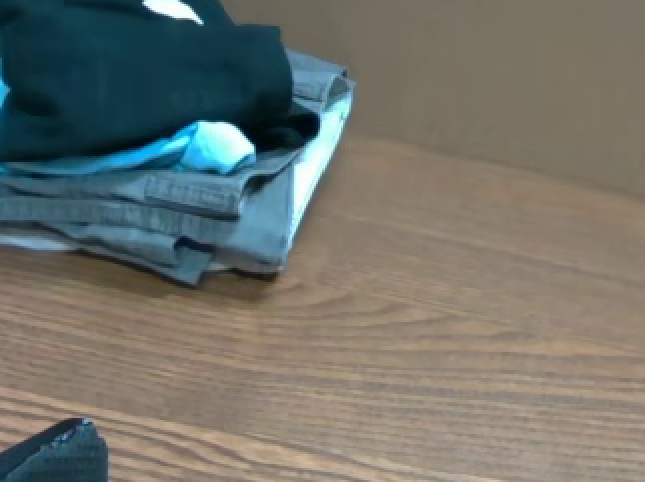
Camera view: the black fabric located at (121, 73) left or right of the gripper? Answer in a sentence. For the black fabric, it's left.
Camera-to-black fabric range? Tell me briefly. Roughly 31.7 centimeters from the viewpoint.
